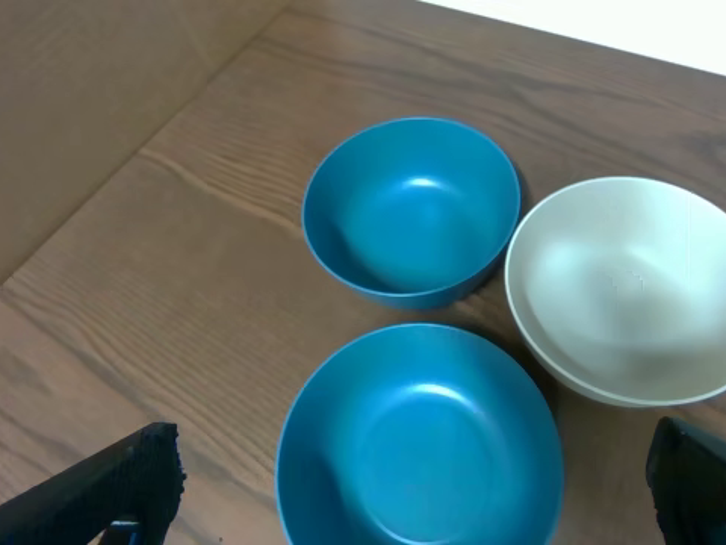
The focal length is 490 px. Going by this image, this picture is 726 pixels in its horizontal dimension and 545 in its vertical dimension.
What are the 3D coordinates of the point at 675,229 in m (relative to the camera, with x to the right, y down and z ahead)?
(0.233, -0.032, 0.346)

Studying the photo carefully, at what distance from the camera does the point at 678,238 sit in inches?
13.67

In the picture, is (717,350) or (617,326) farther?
(617,326)

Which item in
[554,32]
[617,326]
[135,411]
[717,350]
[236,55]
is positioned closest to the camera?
[717,350]

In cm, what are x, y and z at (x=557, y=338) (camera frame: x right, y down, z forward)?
(14.9, 5.0, 36.4)

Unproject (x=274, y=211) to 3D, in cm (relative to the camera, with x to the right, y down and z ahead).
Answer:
(-8.4, -5.9, 48.1)

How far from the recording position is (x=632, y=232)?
36.9 cm

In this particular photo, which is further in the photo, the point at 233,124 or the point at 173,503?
the point at 233,124

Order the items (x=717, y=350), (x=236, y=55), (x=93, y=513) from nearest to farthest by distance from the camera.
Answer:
(x=93, y=513) → (x=717, y=350) → (x=236, y=55)

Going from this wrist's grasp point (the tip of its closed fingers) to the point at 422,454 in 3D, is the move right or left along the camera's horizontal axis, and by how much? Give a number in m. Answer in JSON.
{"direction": "right", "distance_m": 0.035}

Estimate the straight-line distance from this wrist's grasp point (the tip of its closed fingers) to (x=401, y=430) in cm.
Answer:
26.7

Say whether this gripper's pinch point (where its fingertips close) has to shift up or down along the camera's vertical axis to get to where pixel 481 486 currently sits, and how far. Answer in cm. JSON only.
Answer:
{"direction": "down", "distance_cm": 10.9}

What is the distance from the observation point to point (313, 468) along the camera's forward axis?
1.067ft

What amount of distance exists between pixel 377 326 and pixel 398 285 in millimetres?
40

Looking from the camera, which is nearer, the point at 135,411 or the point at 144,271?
the point at 135,411

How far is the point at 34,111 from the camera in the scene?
0.466 metres

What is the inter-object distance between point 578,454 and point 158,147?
51.0 cm

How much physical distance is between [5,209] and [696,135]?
2.116 ft

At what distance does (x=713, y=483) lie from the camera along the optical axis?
71 mm

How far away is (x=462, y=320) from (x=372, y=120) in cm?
24.5

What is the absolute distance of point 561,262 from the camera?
1.264 ft

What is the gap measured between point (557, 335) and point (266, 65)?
1.496 ft

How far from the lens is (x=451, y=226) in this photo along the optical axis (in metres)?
0.433

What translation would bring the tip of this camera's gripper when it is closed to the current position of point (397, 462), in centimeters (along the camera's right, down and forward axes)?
(1.7, 9.8, 24.5)

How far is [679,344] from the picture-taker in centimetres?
33.8

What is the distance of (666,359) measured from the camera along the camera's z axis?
1.100ft

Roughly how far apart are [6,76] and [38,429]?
0.971ft
